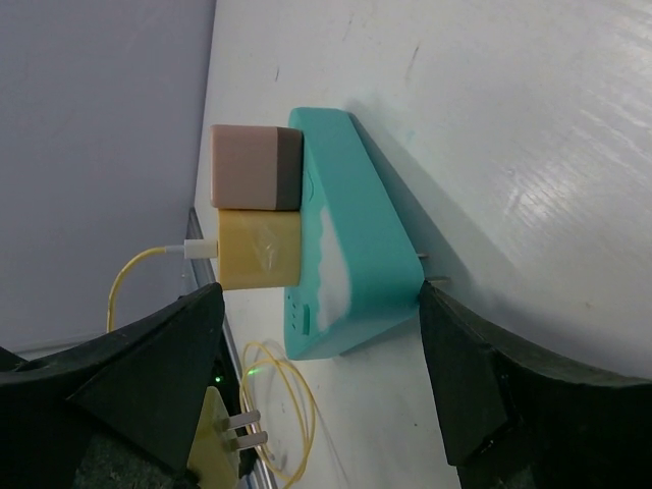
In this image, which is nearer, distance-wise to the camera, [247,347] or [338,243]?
[338,243]

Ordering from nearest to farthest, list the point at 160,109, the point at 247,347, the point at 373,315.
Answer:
1. the point at 373,315
2. the point at 247,347
3. the point at 160,109

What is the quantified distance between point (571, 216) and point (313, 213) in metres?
0.104

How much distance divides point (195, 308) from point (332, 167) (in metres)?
0.092

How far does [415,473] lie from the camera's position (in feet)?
0.638

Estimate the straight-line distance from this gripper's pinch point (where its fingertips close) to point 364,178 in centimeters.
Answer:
6.0

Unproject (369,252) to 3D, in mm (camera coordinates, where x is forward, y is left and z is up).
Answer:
(151, -13, -4)

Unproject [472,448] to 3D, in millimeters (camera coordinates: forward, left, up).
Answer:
(89, -31, -46)

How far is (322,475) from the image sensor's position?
28.8cm

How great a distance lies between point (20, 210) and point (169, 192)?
7.53 inches

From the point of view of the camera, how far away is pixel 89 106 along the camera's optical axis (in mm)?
489

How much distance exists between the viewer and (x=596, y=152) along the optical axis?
113 millimetres

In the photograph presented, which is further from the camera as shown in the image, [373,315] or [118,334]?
[373,315]

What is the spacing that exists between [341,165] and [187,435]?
0.124 meters

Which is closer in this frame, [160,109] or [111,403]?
[111,403]

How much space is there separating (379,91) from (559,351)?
14.2 cm

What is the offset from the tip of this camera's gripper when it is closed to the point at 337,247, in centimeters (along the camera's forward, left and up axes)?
(0.7, -0.7, 1.7)

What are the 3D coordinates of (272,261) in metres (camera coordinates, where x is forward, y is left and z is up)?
(0.206, 0.032, -0.010)

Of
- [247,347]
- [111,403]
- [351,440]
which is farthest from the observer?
[247,347]

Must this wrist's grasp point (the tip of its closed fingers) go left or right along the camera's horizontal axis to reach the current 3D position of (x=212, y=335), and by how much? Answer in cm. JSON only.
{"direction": "left", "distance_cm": 3.6}

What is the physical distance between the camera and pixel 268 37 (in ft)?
1.065

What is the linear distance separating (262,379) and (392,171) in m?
0.279

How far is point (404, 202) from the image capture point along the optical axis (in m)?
0.189

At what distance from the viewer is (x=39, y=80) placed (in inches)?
17.71

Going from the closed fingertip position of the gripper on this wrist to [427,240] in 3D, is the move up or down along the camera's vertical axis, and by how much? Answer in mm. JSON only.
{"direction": "up", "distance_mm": 19}

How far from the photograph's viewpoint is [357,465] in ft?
0.797

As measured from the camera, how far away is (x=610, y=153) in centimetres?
10.9
